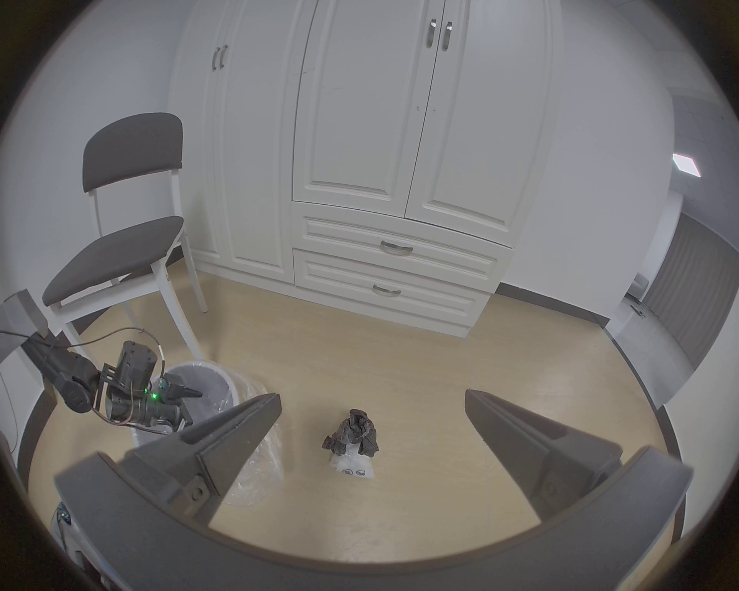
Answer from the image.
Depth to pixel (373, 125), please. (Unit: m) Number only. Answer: 0.479
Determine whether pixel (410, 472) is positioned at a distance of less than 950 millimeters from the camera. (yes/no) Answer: yes
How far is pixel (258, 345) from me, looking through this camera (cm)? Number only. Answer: 66.3
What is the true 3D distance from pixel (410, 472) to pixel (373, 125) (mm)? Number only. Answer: 961
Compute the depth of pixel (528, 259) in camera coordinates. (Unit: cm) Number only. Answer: 108.8
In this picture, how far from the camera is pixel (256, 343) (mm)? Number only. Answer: 670
